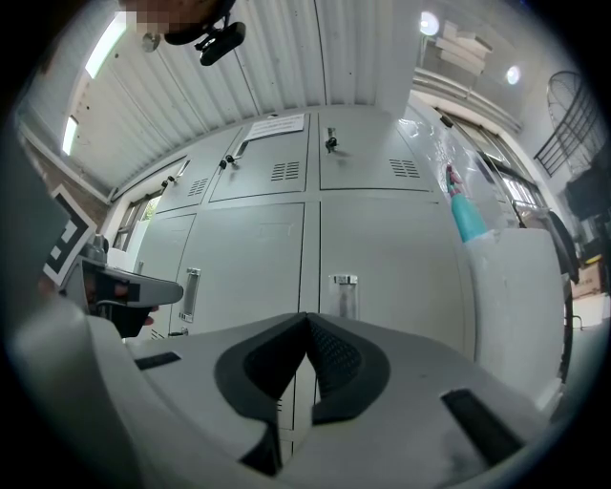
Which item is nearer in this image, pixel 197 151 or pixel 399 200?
pixel 399 200

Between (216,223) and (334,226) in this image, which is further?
(216,223)

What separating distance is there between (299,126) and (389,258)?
1.610 ft

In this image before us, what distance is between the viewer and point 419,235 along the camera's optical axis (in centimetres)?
22.2

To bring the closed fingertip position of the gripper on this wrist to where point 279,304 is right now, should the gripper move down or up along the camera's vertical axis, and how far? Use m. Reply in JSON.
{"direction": "down", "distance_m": 0.049}

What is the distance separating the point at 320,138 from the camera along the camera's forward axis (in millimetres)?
372

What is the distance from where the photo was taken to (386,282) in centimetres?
19.9

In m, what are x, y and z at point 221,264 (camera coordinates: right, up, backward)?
(-0.169, -0.046, -0.260)

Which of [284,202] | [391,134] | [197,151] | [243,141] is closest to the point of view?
[284,202]

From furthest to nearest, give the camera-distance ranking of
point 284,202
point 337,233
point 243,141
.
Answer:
point 243,141, point 284,202, point 337,233

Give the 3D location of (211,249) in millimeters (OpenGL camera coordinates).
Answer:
(-203, -19, -277)

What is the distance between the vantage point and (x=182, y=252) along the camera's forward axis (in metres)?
0.288

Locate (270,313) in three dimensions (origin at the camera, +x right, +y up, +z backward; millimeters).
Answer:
(-57, -117, -214)

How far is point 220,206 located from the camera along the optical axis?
0.322 m

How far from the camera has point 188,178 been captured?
414 mm

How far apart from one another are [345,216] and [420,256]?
15.1 centimetres

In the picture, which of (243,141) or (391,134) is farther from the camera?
(243,141)

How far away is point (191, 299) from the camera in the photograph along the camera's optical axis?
0.778 ft

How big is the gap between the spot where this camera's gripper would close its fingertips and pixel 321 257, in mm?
135

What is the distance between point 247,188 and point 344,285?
0.307 metres

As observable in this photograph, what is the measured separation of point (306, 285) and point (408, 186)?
0.298 m

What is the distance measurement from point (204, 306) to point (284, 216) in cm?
23.6

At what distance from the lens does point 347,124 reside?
39.0cm

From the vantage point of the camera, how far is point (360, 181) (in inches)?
11.34

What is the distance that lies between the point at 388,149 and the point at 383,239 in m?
0.280

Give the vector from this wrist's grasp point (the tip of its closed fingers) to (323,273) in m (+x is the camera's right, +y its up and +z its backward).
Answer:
(0.034, 0.002, -0.115)

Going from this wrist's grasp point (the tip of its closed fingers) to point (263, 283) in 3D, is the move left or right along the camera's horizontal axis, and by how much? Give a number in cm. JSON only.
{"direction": "left", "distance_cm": 6.5}
